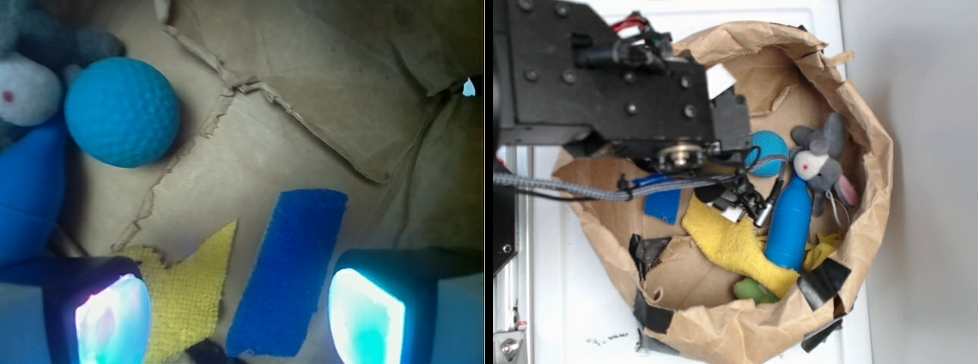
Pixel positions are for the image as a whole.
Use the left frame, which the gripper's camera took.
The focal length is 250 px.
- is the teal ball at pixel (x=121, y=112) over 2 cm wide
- Yes.
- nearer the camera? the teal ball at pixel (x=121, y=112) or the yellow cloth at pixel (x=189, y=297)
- The teal ball.
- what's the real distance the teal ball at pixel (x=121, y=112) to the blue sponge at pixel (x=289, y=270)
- Around 8.0 cm.
